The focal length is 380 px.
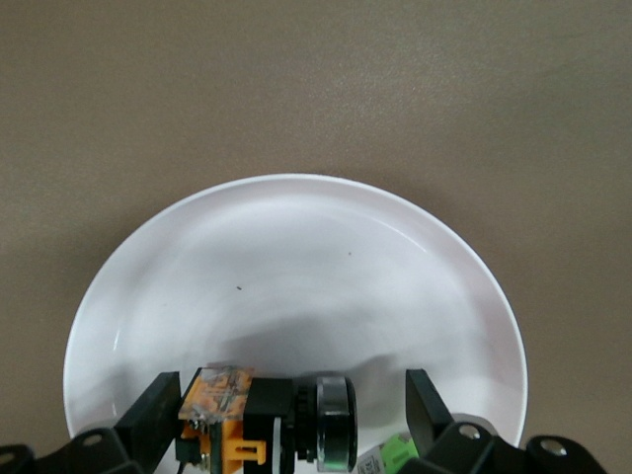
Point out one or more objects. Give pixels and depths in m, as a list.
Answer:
- orange switch (260,420): 0.136 m

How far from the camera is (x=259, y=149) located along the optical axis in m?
0.15

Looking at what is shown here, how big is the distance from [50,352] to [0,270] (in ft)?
0.13

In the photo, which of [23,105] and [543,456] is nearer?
[543,456]

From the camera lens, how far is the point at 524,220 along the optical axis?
0.521 feet

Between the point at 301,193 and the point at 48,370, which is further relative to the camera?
the point at 48,370

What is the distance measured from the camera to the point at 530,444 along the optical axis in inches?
3.82

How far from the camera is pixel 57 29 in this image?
0.470 ft

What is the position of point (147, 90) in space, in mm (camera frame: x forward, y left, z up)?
(148, 66, 58)

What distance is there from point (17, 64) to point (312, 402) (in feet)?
0.57

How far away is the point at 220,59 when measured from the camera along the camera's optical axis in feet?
0.48

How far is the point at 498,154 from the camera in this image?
154mm

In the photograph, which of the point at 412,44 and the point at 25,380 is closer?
the point at 412,44

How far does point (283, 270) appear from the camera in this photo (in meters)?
0.16

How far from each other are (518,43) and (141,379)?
0.21 metres

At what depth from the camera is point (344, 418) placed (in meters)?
0.14

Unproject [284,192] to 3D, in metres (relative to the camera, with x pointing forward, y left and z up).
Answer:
(0.145, 0.013, 0.018)

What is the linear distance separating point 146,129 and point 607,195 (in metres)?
0.19
